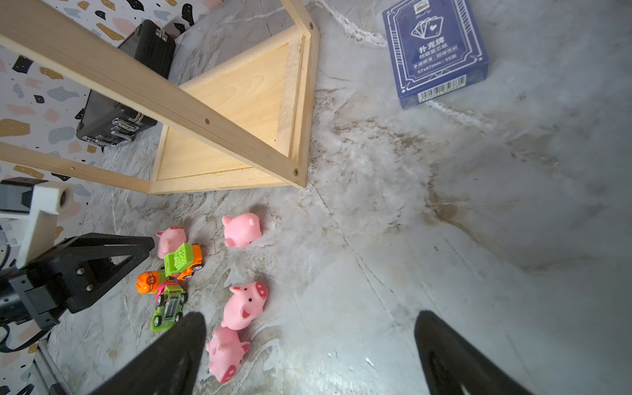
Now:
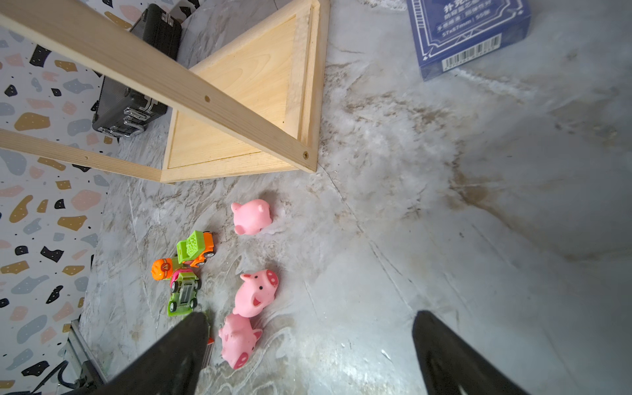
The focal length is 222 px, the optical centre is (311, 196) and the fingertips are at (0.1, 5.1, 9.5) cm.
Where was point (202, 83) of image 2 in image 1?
[203, 107]
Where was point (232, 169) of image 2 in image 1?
[223, 183]
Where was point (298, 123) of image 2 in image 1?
[289, 142]
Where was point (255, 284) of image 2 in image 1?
[244, 297]
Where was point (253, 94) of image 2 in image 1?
[246, 112]
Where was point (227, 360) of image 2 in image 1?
[214, 374]
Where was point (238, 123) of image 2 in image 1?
[233, 143]
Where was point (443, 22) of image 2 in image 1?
[418, 61]
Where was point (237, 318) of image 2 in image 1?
[225, 331]
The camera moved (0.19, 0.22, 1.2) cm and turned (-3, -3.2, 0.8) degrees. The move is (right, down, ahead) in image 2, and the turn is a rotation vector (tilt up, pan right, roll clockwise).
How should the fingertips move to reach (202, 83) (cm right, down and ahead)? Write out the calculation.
In image 1: (203, 107)
Lens distortion: small
With the camera's turn undone = (203, 107) rotated by (3, 3.2, -0.8) degrees = (214, 97)
Parallax in y = 97 - 83 = 14 px
Pixels from centre = 97 - 196 = -99 px
Depth = (focal length * move down - pixels from centre * move ahead) / parallax = (222 * 0.22 - (-99) * 1.2) / 14 = (48.84 - (-118.8)) / 14 = 167.64 / 14 = 12.0 cm
Right of the camera ~ -5.9 cm
Down from the camera ~ -5.7 cm
From the fingertips = (right, down, depth) - fingertips = (-5.9, -5.7, 12.0) - (0.1, 5.1, 9.5) = (-6.0, -10.8, 2.5) cm
Is that point where the fingertips would close? no
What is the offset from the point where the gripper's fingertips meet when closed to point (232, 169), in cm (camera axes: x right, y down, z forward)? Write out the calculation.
In image 1: (223, 183)
Lens distortion: small
With the camera's turn undone = (223, 183) rotated by (3, 3.2, -0.8) degrees = (236, 173)
Parallax in x = 236 - 232 = 4 px, too small to triangulate
Estimated depth ~ 25.5 cm
Right of the camera ~ -9.1 cm
Down from the camera ~ -2.8 cm
From the fingertips = (right, down, depth) - fingertips = (-9.1, -2.8, 25.5) - (0.1, 5.1, 9.5) = (-9.2, -7.9, 16.0) cm
Is that point where the fingertips would close? no
